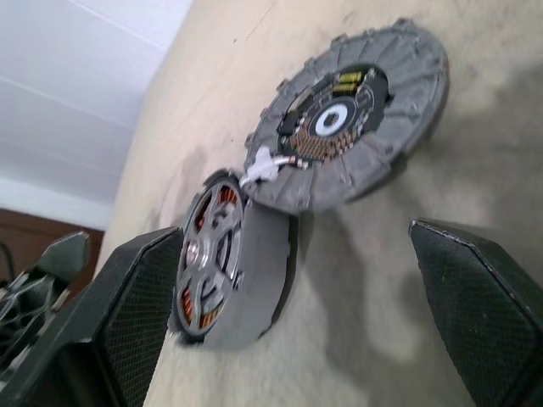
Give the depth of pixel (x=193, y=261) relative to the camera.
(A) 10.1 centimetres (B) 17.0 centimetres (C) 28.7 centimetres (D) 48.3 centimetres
B
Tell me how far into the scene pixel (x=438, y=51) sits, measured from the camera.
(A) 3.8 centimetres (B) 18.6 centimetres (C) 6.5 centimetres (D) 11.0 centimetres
D
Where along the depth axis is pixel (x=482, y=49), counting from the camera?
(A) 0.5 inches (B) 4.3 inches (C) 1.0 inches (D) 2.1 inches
B
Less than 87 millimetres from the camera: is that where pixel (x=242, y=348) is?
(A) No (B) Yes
A
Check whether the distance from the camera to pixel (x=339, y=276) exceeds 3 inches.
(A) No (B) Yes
B
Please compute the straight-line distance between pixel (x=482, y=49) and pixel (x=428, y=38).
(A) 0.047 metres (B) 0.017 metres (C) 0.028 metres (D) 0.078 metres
B
